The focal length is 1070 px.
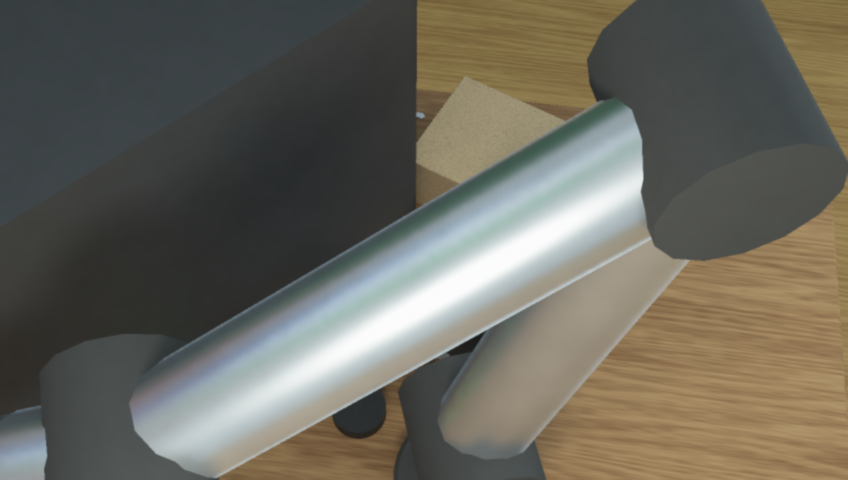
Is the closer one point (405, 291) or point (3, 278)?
point (405, 291)

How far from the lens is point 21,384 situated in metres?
0.824

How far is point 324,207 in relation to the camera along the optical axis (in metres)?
0.959

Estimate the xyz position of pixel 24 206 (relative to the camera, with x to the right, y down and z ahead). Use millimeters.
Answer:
(-260, -22, 696)

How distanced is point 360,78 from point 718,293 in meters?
0.447

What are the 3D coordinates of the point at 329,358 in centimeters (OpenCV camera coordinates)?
(-5.0, 6.2, 56.2)

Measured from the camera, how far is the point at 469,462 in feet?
2.625

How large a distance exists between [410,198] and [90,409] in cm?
51.8

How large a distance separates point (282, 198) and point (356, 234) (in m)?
0.151

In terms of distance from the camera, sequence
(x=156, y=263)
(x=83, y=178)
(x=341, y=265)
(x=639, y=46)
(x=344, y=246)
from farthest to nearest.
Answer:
(x=344, y=246) > (x=156, y=263) > (x=83, y=178) > (x=341, y=265) > (x=639, y=46)

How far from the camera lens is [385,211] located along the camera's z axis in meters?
1.047

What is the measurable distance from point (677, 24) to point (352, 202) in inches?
20.10

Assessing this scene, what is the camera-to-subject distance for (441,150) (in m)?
1.072

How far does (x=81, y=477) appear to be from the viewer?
57.9 cm

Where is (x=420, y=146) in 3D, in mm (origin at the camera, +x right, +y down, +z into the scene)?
(-4, -94, 1075)

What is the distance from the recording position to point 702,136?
1.606ft

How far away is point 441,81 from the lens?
2.106 meters

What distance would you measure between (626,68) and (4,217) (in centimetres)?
41.2

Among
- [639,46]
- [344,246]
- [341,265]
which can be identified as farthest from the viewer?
[344,246]

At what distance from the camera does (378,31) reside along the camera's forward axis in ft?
2.715

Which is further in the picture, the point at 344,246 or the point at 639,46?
the point at 344,246

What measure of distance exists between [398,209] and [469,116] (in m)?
0.124

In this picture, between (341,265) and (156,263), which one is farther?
(156,263)
